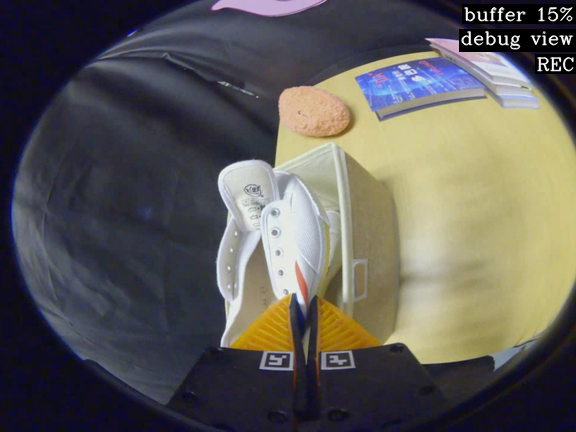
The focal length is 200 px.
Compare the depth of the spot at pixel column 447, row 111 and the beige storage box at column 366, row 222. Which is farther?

spot at pixel column 447, row 111

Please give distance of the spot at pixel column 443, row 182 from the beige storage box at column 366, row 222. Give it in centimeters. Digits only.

18

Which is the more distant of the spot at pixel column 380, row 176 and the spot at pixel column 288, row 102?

spot at pixel column 288, row 102

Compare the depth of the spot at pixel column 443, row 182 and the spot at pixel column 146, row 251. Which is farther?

spot at pixel column 146, row 251

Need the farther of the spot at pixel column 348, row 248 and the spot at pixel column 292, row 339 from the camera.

spot at pixel column 348, row 248

